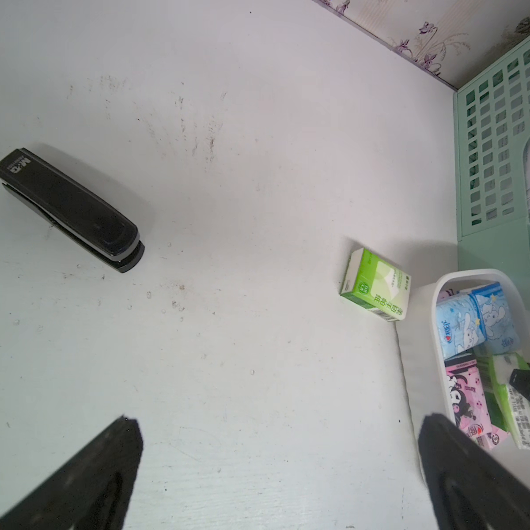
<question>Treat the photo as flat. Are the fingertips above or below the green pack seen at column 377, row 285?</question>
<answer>In the photo, the fingertips are below the green pack seen at column 377, row 285.</answer>
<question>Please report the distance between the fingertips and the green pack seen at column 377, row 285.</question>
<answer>It's 9.9 in.</answer>
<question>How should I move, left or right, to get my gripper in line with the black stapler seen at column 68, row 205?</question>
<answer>Left, as far as I can tell.</answer>
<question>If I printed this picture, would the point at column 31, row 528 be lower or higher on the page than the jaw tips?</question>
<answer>The point at column 31, row 528 is lower in the picture.</answer>
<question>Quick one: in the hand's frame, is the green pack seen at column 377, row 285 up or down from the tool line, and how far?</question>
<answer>The TCP, moving up or down in gripper coordinates to center on the green pack seen at column 377, row 285, needs to go 3.2 in down.</answer>
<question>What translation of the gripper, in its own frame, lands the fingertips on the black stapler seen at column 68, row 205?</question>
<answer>You'd move 6.0 in to the left, 1.0 in up and 5.6 in forward.</answer>
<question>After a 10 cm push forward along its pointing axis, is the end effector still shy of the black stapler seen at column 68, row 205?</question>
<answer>yep</answer>
